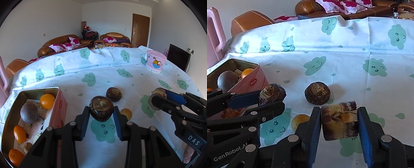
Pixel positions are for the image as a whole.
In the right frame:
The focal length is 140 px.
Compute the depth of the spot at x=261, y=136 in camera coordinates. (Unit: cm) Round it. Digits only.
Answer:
19
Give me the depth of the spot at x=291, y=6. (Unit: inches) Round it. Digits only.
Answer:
91
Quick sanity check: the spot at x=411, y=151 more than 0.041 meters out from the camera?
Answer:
Yep
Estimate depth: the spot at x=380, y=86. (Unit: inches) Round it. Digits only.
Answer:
8
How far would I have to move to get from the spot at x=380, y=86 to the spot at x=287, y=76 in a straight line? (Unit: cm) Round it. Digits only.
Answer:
18
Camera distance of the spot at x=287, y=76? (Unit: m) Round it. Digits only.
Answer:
0.29
